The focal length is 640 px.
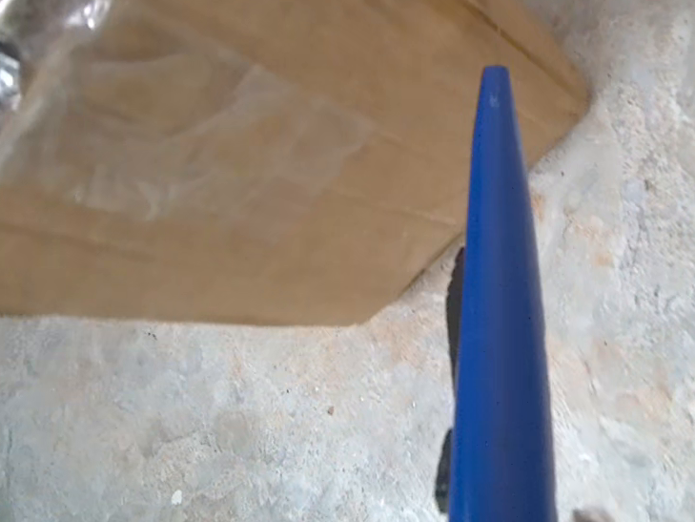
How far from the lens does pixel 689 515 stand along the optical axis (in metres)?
0.183

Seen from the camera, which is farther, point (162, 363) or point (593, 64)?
point (162, 363)

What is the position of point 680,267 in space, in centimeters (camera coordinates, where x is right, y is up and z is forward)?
(10.7, -0.3, 19.0)

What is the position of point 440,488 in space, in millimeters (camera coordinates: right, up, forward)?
(34, -73, 225)

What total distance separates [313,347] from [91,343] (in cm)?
19.7

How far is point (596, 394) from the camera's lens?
0.207 m

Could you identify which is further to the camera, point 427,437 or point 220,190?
point 427,437

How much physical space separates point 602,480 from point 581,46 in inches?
5.64

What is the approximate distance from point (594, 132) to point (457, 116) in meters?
0.062

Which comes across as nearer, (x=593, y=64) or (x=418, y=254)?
(x=593, y=64)

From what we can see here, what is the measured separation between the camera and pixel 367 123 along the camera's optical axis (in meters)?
0.173

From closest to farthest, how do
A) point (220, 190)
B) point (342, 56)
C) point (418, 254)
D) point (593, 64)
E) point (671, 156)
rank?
point (342, 56)
point (220, 190)
point (671, 156)
point (593, 64)
point (418, 254)

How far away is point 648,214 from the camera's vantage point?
199 mm

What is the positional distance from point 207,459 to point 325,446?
0.084m

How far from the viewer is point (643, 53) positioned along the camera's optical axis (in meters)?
0.205

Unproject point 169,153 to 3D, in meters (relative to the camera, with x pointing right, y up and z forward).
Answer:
(-0.038, 0.023, 0.155)

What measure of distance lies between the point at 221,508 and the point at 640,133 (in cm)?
25.6

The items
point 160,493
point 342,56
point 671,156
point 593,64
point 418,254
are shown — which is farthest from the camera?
point 160,493

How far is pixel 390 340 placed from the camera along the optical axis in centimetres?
27.5

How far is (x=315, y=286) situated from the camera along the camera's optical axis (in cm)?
23.5

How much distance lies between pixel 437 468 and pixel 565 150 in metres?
0.121

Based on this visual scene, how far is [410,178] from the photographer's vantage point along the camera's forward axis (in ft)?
0.669

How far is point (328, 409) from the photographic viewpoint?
0.296 meters
